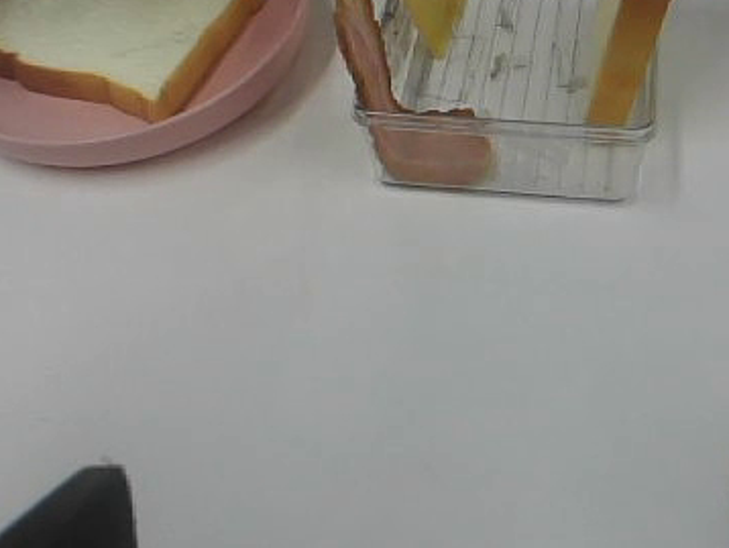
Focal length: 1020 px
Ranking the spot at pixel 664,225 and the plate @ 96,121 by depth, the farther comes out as the plate @ 96,121.
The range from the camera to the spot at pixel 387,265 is forty-five centimetres.
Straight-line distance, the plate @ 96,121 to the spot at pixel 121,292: eleven centimetres.
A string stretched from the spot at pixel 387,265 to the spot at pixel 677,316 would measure thirteen centimetres.
